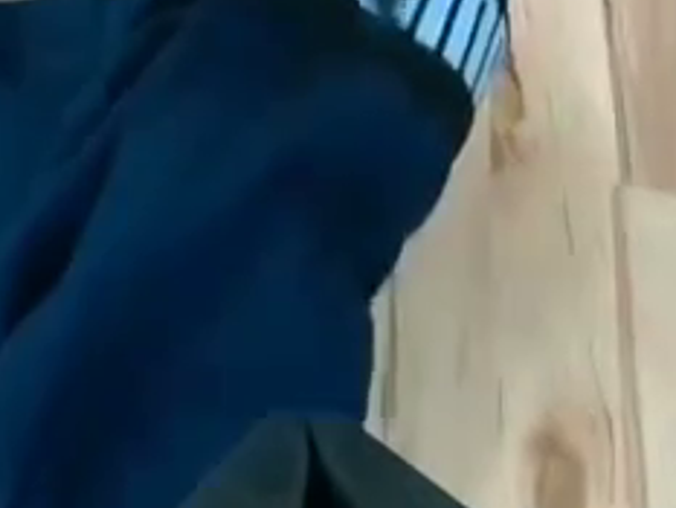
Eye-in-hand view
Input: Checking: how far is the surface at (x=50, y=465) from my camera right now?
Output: Depth: 19 cm.
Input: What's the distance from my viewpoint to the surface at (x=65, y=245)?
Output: 20 cm, roughly.
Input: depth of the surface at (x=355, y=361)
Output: The depth is 22 cm.
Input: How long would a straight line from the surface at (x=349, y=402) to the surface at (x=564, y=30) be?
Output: About 17 cm, straight-line.
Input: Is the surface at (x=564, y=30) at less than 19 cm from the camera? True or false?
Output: false
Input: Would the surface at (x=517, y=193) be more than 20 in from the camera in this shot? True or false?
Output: false
